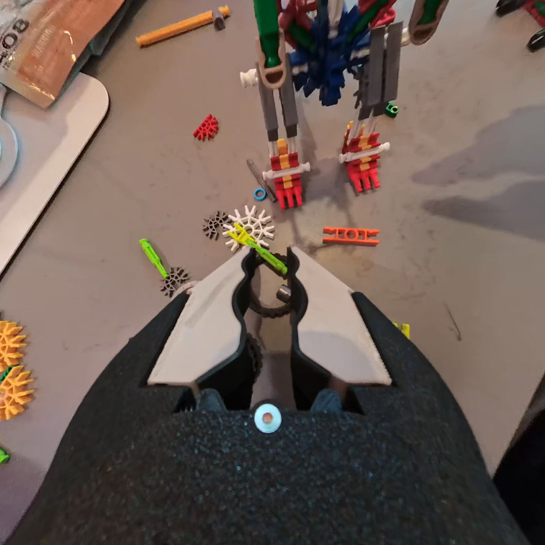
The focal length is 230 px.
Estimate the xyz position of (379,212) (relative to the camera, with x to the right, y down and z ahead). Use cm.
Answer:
(7.7, -4.4, 16.5)

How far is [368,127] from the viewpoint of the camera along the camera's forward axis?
14.5cm

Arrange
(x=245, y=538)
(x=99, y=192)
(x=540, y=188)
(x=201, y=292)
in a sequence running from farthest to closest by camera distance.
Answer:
(x=99, y=192)
(x=540, y=188)
(x=201, y=292)
(x=245, y=538)

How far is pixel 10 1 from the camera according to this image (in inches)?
8.80

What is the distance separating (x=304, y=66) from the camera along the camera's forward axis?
0.111 m

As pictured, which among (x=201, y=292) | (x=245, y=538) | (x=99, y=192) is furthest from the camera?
(x=99, y=192)

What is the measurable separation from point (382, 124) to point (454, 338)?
0.161m

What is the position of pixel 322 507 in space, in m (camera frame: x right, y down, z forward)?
(0.009, 0.041, 0.040)

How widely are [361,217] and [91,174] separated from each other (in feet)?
0.733

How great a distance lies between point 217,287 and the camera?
9.8 centimetres

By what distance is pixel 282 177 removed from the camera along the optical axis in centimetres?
16.0

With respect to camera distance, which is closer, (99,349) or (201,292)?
(201,292)

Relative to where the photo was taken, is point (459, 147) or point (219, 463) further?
point (459, 147)

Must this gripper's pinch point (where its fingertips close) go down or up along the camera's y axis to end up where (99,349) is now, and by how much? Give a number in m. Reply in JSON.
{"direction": "down", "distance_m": 0.073}

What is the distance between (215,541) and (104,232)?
208 millimetres

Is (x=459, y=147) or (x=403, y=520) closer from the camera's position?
(x=403, y=520)

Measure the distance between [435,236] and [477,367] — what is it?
0.087 metres

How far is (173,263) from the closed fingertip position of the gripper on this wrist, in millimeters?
79

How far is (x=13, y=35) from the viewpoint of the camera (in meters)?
0.207

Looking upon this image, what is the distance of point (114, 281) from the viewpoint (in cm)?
17.7

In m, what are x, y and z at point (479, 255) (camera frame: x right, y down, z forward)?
(0.139, -0.012, 0.154)

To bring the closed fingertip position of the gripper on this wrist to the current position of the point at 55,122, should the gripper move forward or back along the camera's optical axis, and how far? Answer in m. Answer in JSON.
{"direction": "forward", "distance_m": 0.049}

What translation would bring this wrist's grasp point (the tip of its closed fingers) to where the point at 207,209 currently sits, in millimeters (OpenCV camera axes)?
(-51, -34, 27)

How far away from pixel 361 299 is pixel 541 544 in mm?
237

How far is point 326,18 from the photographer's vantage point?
0.303 ft

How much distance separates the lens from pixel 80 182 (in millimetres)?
193

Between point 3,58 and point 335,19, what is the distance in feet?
0.996
